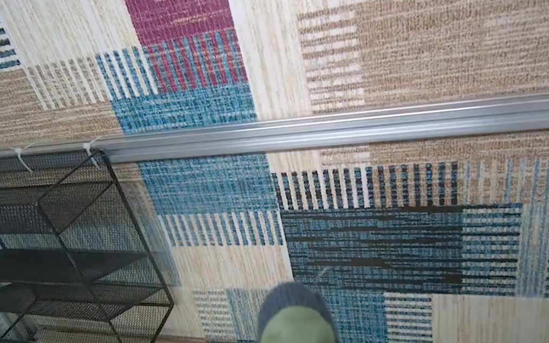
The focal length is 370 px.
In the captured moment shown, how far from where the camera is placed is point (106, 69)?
50.8 centimetres

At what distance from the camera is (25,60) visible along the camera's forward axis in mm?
534

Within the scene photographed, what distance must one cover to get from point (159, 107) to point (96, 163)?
12.5 centimetres

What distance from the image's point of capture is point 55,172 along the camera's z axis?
585mm

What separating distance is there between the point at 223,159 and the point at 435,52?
0.306 m

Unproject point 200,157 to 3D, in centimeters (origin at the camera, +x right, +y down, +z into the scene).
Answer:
(-10.8, -2.0, 54.4)

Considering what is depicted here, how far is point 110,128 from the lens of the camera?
559 mm

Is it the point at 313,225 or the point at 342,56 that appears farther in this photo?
the point at 313,225

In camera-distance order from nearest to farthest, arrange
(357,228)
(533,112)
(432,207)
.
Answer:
1. (533,112)
2. (432,207)
3. (357,228)

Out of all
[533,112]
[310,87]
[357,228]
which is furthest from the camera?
[357,228]

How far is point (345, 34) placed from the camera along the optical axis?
40.5 centimetres

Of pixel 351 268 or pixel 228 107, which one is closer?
pixel 228 107

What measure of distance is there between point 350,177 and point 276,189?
109 millimetres

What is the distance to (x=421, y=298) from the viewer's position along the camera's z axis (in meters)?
0.552

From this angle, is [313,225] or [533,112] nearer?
[533,112]

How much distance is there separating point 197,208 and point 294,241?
163mm

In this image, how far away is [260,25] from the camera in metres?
0.424

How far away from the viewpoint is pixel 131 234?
0.636 metres

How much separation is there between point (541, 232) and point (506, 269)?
0.067 metres

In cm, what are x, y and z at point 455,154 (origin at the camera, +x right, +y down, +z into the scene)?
(22.2, -2.0, 44.1)

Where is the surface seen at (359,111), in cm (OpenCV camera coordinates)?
(10.1, -6.7, 42.6)

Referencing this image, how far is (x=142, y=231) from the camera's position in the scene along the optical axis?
0.646m

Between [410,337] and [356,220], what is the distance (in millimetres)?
218
